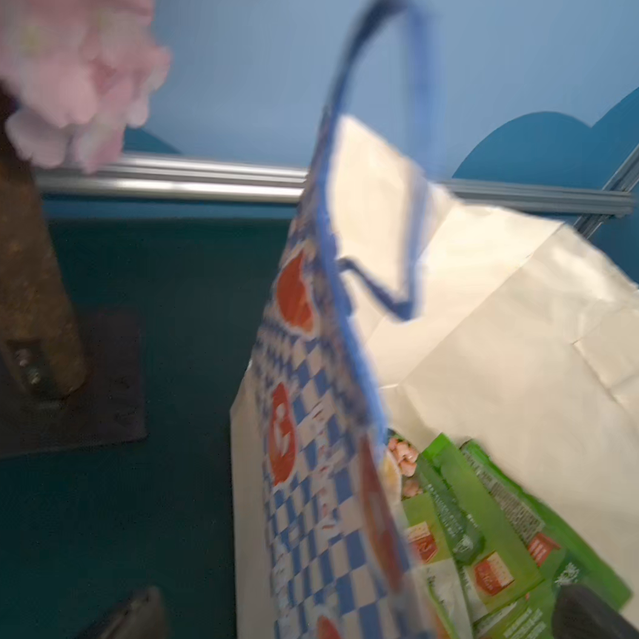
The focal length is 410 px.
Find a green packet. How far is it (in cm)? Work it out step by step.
Pixel: (569, 562)
Opposite edges: (523, 545), (555, 513)
Size in the image = √((555 - 523)² + (545 - 513)²) = 45 px
Real size ≈ 3.3 cm
Distance = focal length × real size / size in the image = 410 × 3.3 / 45 = 30.1 cm
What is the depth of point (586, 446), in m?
0.305
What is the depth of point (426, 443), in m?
0.386
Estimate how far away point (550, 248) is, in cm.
29.2
